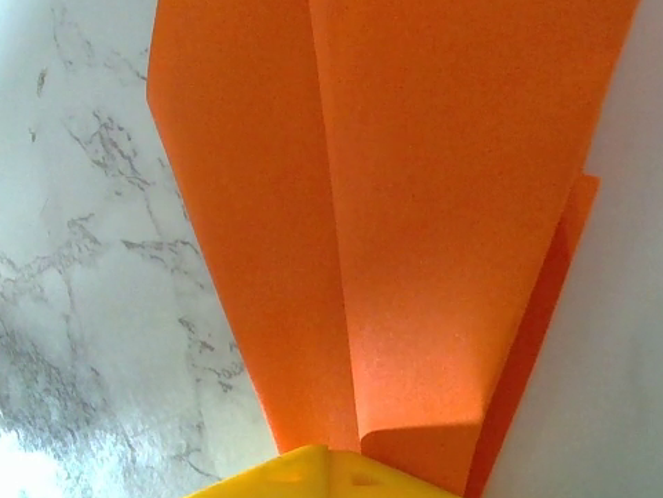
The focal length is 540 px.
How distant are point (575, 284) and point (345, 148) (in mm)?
41

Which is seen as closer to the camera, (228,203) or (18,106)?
(228,203)

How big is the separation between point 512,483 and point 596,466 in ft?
0.039

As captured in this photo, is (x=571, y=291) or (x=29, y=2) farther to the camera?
(x=29, y=2)

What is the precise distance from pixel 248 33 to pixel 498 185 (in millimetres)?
57

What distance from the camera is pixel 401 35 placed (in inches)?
3.27

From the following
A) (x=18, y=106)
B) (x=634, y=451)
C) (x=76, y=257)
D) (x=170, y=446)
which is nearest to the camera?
(x=634, y=451)

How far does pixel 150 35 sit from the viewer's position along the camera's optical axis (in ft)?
0.419

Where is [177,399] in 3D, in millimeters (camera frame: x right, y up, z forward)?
(-35, -34, 121)

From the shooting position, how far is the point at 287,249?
9.9cm

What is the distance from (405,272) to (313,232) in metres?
0.020

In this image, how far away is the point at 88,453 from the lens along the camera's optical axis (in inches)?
5.67

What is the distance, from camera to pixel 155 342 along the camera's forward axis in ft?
0.414

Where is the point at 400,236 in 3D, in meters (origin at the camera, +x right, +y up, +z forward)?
(0.011, 0.002, 0.084)

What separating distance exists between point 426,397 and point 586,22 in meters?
0.055

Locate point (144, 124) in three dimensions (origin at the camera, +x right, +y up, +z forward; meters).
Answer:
(-0.045, 0.029, 0.129)

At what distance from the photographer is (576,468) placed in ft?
0.232

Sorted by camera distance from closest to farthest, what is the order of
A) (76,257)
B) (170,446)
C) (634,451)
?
(634,451), (170,446), (76,257)

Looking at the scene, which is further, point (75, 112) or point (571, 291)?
point (75, 112)

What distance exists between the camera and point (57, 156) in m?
0.154

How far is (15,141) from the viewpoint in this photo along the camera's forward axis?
17.0 centimetres

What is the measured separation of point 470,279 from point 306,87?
44 mm

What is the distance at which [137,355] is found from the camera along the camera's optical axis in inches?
5.14
